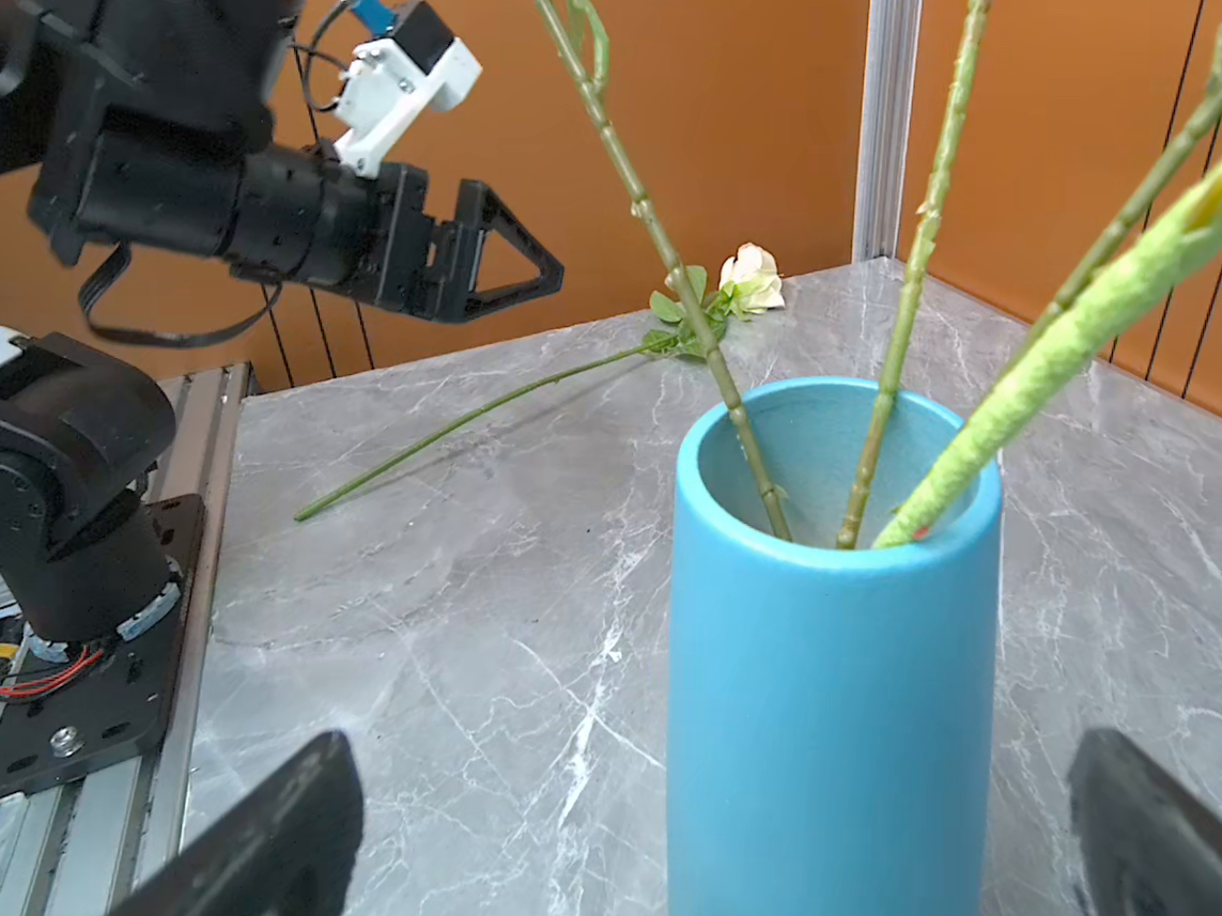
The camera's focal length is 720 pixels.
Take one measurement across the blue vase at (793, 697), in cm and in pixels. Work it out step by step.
True size ≈ 7.2 cm
Opposite edges: (669, 693), (993, 704)
Apparent size = √((993 - 669)² + (704 - 693)²) = 324 px
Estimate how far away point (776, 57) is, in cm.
81.0
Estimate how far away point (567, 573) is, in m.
0.437
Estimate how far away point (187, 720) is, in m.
0.356
